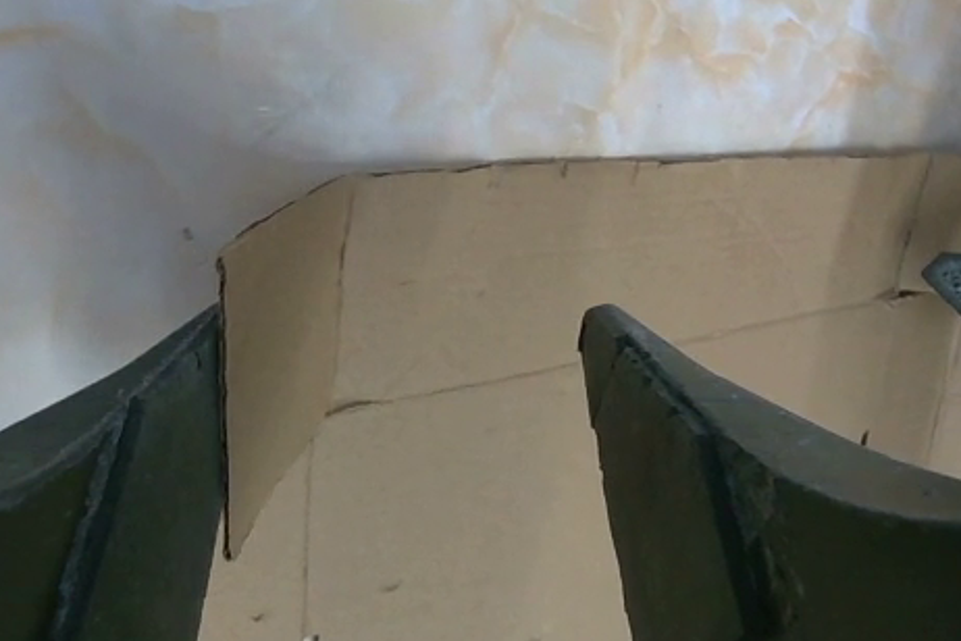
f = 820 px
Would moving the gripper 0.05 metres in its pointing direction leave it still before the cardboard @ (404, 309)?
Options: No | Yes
No
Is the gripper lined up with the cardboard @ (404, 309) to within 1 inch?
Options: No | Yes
No
